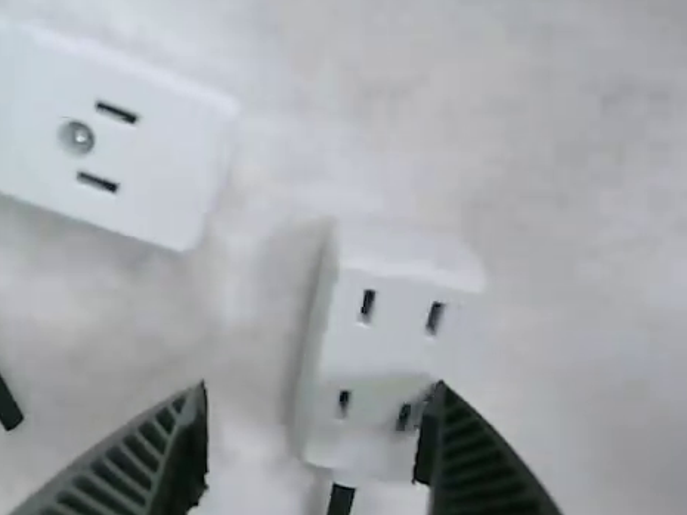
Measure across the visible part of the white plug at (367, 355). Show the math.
Physical size ≈ 2.7 cm
Edge pixels: (305, 342), (442, 372)
Apparent size = √((442 - 305)² + (372 - 342)²) = 140 px
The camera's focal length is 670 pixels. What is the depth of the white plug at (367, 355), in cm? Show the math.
Distance = focal length × physical size / apparent size = 670 × 2.7 / 140 = 12.9 cm
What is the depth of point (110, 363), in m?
0.149
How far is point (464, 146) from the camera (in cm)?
12.9
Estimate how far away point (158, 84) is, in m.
0.105
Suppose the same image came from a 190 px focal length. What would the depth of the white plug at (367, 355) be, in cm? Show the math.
Distance = focal length × physical size / apparent size = 190 × 2.7 / 140 = 3.7 cm
